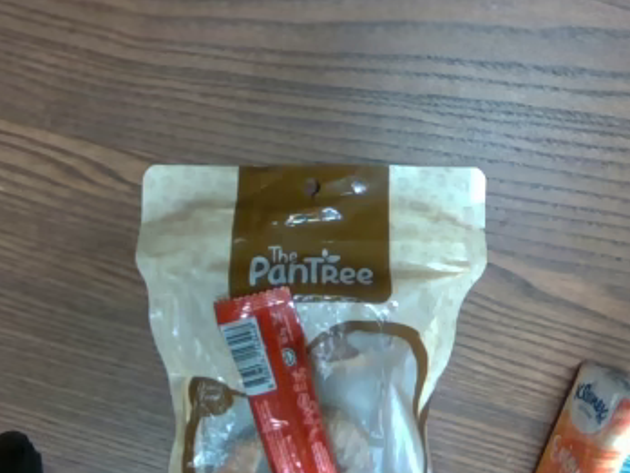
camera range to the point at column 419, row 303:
25.5 cm.
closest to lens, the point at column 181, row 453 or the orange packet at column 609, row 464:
The orange packet at column 609, row 464.
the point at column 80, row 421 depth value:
29.3 cm.
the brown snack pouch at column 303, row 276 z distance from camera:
25.3 cm.
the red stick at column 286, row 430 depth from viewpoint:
25.2 cm.
